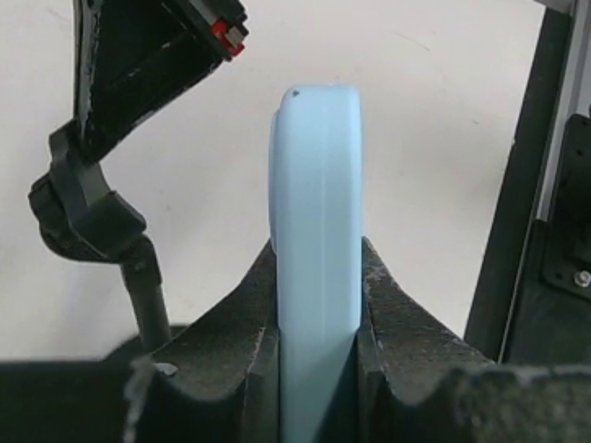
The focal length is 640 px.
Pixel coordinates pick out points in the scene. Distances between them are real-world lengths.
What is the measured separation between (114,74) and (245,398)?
10.30 inches

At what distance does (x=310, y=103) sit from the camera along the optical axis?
0.093 meters

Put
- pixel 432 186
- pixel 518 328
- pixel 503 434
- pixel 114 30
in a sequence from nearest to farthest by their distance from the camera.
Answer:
pixel 503 434 → pixel 114 30 → pixel 518 328 → pixel 432 186

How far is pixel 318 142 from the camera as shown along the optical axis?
0.301ft

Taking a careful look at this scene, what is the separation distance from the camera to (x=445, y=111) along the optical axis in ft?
2.013

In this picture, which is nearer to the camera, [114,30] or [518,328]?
[114,30]

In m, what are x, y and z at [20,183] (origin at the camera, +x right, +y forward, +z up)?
(-0.220, 0.520, 0.031)

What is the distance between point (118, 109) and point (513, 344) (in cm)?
36.4

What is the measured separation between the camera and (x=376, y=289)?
108 millimetres

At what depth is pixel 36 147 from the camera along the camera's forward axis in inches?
21.14

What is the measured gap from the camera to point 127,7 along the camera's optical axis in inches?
11.15

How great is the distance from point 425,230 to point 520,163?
0.423 ft

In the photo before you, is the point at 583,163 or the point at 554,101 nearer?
the point at 583,163

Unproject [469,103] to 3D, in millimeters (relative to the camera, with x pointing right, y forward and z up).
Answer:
(174, 624, 118)

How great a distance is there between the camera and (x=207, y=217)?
529mm

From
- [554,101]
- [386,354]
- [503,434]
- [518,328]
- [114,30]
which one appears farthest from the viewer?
[554,101]

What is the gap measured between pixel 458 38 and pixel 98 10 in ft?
1.561

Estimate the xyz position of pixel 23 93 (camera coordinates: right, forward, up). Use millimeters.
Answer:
(-235, 558, 111)

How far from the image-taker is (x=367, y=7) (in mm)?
663

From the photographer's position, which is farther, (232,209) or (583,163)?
(583,163)

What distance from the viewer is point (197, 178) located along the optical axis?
544 millimetres

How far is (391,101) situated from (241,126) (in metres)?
0.149

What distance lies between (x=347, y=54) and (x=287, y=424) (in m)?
0.572
